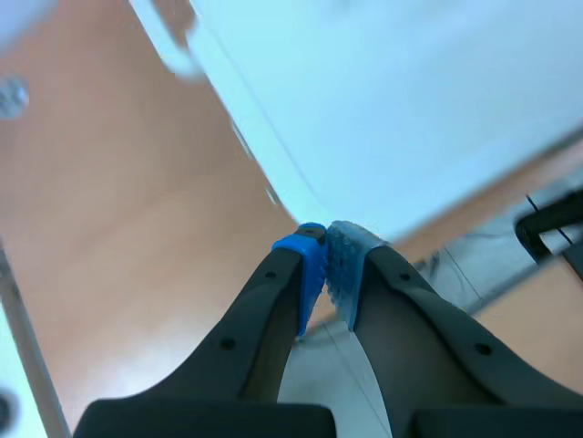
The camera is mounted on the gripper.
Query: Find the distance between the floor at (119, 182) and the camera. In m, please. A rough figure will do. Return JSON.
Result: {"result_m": 0.54}
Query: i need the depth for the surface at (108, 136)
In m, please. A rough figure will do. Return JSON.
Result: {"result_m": 0.56}
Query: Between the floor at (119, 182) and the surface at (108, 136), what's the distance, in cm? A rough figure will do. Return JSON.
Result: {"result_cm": 8}
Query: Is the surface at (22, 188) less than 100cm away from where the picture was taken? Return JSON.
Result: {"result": true}
